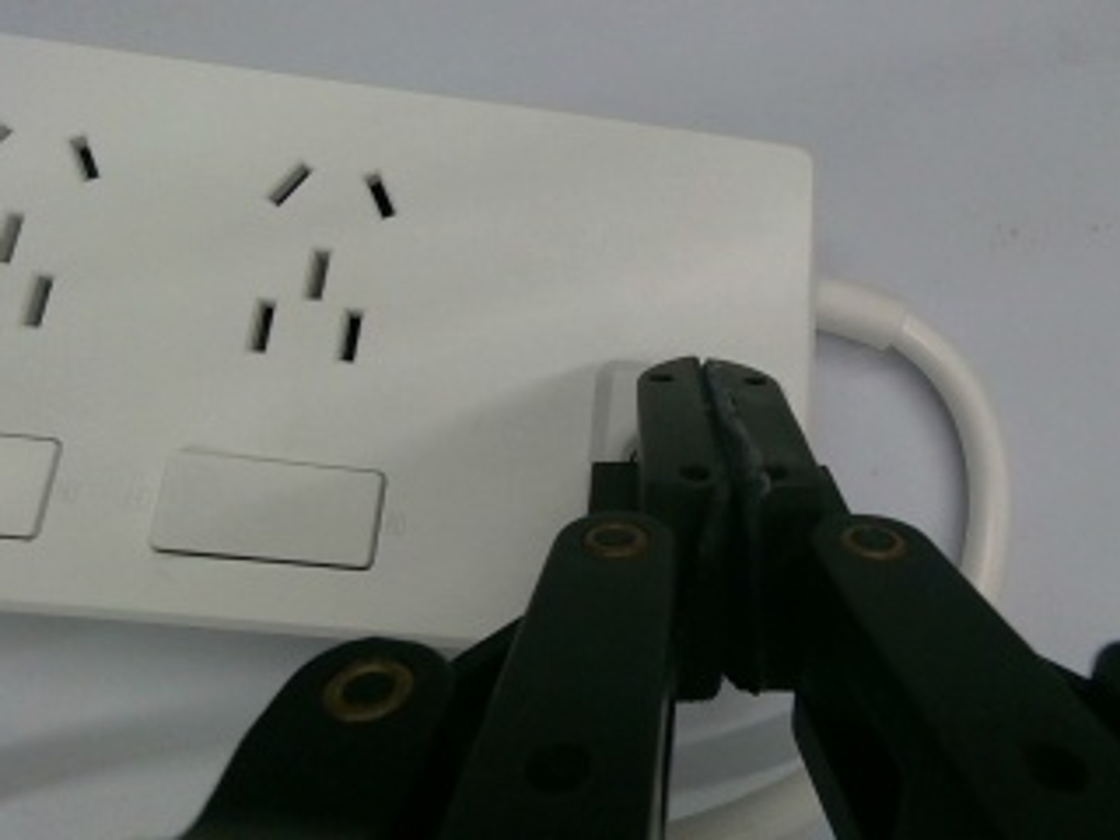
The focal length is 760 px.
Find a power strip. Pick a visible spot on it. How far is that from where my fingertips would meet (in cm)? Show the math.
Where the fingertips would meet: pixel (720, 464), depth ≈ 11.2 cm
Power strip: pixel (299, 299), depth ≈ 11.2 cm
Forward = object depth − fingertip depth = 11.2 − 11.2 = 0.0 cm
Right of the fingertips ≈ -6.3 cm
Down from the fingertips ≈ -2.4 cm
Distance = √(forward² + right² + down²) = √(0.0² + (-6.3)² + (-2.4)²) = 6.7 cm
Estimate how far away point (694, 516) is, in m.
0.080
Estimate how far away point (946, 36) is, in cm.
16.8
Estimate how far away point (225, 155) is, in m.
0.117
